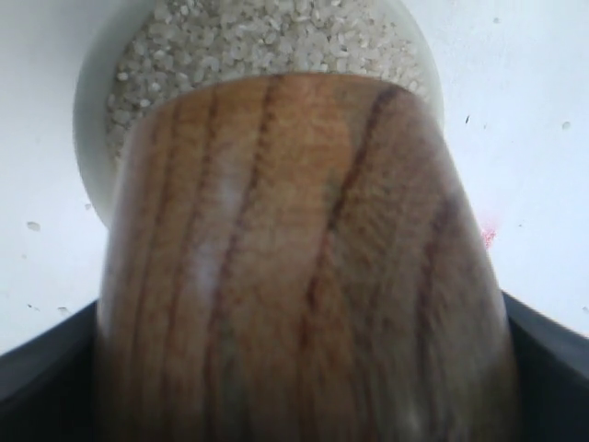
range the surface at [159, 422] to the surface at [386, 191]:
4.9 centimetres.
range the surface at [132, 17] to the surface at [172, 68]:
1.7 centimetres.
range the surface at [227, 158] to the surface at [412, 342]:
4.0 centimetres.
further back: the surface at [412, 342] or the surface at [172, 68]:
The surface at [172, 68].
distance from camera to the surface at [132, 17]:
13.2 centimetres.
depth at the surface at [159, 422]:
6.5 centimetres.
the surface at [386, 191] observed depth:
7.5 centimetres.
